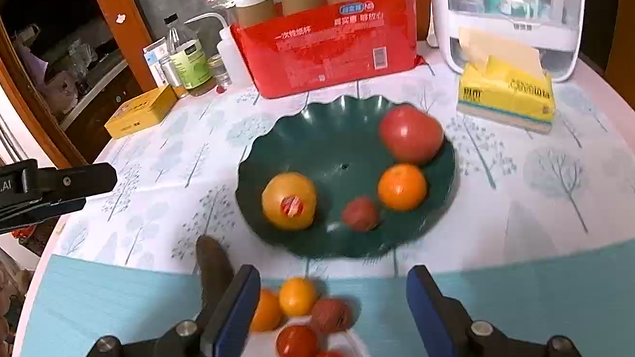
Between the green plate and the small orange, the object deeper in the scene is the green plate.
The physical width of the small orange comes out to 31 mm.
The Euclidean distance from the small orange at (297, 296) to the green plate at (332, 141) measures 208 mm.
